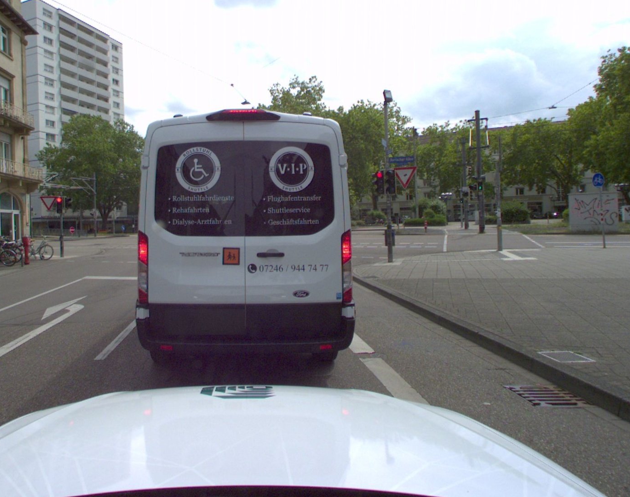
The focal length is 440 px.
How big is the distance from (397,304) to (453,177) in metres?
73.6

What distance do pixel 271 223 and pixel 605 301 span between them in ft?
19.4

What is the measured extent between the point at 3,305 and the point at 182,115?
277 inches

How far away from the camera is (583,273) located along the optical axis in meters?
10.6

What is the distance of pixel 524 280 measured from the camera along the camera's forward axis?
9.79m

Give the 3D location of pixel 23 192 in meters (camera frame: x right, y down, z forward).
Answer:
(-20.06, -3.74, 26.81)

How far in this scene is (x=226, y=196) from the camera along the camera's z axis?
3.80m

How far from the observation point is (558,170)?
8150cm

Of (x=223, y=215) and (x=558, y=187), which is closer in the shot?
(x=223, y=215)

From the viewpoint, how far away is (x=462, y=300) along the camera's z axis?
7.96m

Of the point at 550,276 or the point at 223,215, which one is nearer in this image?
the point at 223,215

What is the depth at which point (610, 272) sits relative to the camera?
10569 mm

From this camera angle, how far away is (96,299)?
8.52 metres

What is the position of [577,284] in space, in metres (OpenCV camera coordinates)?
(4.58, 0.60, 9.14)

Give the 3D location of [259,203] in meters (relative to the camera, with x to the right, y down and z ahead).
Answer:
(-0.53, -0.40, 3.89)

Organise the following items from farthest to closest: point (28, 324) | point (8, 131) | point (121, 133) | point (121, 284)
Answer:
point (121, 133), point (8, 131), point (121, 284), point (28, 324)

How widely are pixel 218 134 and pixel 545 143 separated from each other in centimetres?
8240

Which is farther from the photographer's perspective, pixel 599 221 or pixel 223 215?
pixel 599 221

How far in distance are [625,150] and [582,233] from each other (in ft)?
105

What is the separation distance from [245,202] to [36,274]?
530 inches

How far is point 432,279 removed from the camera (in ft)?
34.2

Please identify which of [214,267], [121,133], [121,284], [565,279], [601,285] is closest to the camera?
[214,267]

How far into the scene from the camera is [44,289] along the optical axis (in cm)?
1020
